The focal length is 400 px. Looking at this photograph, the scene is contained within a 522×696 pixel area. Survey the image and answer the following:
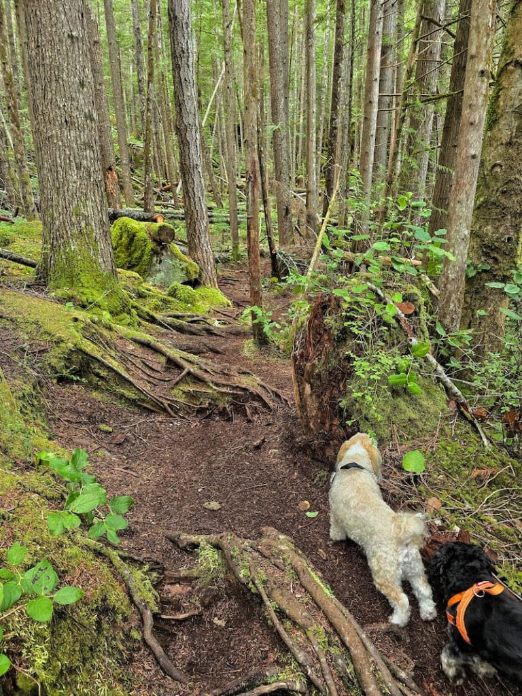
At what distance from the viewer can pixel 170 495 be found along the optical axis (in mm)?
3756

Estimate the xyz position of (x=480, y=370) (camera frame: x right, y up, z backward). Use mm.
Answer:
(1954, -203, -3533)

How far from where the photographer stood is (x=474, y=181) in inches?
145

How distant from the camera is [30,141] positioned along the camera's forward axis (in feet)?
70.6

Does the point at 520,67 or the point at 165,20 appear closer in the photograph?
the point at 520,67

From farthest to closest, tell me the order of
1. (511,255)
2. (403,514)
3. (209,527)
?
(511,255) → (209,527) → (403,514)

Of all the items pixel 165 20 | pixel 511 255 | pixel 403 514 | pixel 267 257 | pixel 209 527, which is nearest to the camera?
pixel 403 514

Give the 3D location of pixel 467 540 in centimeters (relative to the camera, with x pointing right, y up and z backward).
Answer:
(146, -136, -280)

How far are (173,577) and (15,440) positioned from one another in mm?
1585

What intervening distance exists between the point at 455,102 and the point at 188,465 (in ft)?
20.4

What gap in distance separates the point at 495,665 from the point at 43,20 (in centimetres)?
821

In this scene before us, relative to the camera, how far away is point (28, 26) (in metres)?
5.51

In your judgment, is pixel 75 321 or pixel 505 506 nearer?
pixel 505 506

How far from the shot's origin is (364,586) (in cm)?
276

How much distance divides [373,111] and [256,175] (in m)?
3.12

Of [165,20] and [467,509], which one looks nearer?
[467,509]

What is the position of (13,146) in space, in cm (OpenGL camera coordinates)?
(-673, 547, -1077)

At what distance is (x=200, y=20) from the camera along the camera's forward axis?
17797mm

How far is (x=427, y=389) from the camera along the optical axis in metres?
3.80

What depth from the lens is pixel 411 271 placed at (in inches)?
135

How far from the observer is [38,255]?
8.57 m

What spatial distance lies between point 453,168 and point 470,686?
590 centimetres

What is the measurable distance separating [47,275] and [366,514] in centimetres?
564
